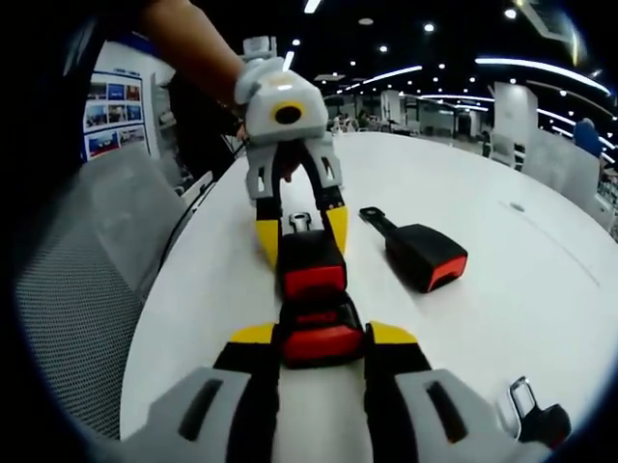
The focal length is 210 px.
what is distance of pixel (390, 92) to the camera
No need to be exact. 456 centimeters.
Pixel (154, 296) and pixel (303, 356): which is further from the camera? Pixel (154, 296).
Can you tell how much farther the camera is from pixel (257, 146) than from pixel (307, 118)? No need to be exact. 3 centimeters.
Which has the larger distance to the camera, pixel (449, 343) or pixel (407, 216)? Pixel (407, 216).
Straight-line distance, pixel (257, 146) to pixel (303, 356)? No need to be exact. 19 centimeters.
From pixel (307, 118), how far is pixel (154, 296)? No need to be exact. 23 centimeters.
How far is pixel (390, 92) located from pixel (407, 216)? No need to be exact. 637 centimeters.
